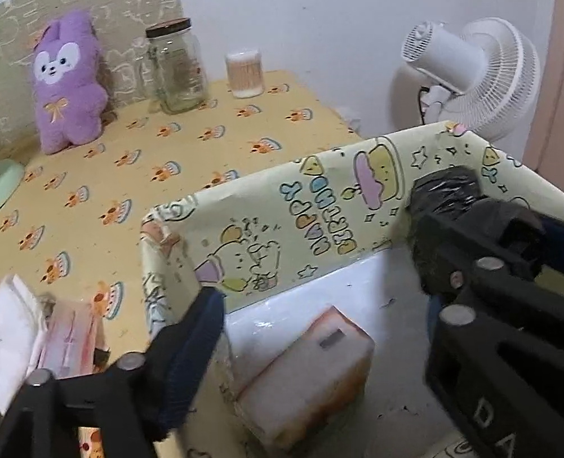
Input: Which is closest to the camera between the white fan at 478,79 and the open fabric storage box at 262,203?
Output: the open fabric storage box
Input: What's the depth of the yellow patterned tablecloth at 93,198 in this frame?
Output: 14.2 inches
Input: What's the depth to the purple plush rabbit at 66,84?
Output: 16.7 inches
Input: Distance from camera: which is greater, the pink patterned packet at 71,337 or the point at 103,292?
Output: the point at 103,292
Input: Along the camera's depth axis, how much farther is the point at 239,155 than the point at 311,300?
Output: 6.6 inches
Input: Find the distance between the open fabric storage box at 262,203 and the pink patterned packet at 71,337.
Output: 6.3 inches
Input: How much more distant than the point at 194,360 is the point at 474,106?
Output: 18.7 inches
